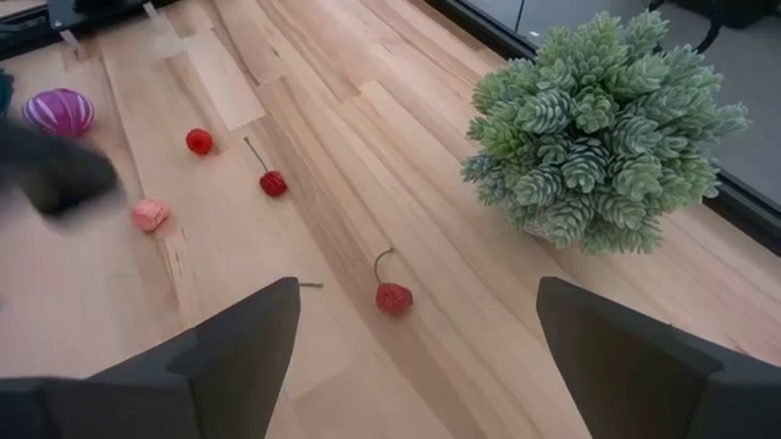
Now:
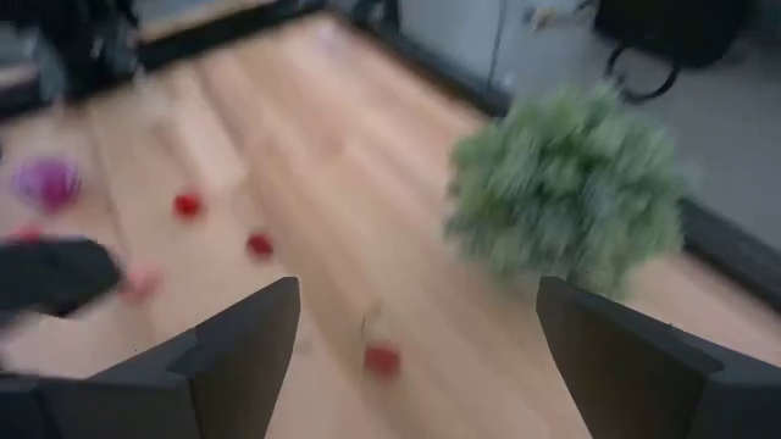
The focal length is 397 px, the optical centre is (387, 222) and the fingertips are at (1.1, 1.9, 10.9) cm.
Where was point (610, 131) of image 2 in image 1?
[651, 64]
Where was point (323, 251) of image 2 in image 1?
[337, 192]
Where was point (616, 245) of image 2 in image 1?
[647, 189]
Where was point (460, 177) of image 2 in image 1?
[485, 112]
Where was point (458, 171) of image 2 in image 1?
[483, 106]
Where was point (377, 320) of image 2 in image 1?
[390, 260]
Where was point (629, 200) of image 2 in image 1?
[664, 142]
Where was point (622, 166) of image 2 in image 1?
[664, 101]
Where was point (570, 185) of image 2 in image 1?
[605, 119]
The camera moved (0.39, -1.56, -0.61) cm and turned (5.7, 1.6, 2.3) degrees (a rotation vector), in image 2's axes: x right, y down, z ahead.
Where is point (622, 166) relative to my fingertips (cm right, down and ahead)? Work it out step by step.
Match in image 1: (664, 101)
Lens distortion: small
Corrected for the turn = (664, 101) rotated by (-5.7, -1.6, -2.3) degrees = (637, 135)
Parallax in y = 135 - 166 = -31 px
Pixels from centre = 135 - 222 = -87 px
Depth = (focal length × move down - pixels from centre × move ahead) / parallax = (397 × (-1.56) - (-87) × (-0.61)) / (-31) = (-619.32 - 53.07) / (-31) = -672.39 / (-31) = 21.7 cm
Right of the camera ≈ 13.0 cm
Down from the camera ≈ -3.1 cm
From the fingertips = (right, down, depth) - fingertips = (13.0, -3.1, 21.7) - (1.1, 1.9, 10.9) = (11.9, -5.0, 10.8) cm
Would the fingertips close on that exact spot? no
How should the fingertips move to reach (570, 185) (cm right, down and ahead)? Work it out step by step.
Match in image 1: (605, 119)
Lens distortion: small
Corrected for the turn = (605, 119) rotated by (-5.7, -1.6, -2.3) degrees = (583, 153)
Parallax in y = 153 - 185 = -32 px
Pixels from centre = 153 - 222 = -69 px
Depth = (focal length × move down - pixels from centre × move ahead) / parallax = (397 × (-1.56) - (-69) × (-0.61)) / (-32) = (-619.32 - 42.09) / (-32) = -661.41 / (-32) = 20.7 cm
Right of the camera = (x - centre x) × depth / focal length = (570 - 387) × 20.7 / 397 = 9.5 cm
Down from the camera = (y - centre y) × depth / focal length = (185 - 222) × 20.7 / 397 = -1.9 cm
From the fingertips = (right, down, depth) - fingertips = (9.5, -1.9, 20.7) - (1.1, 1.9, 10.9) = (8.4, -3.8, 9.8) cm
Would the fingertips close on that exact spot? no
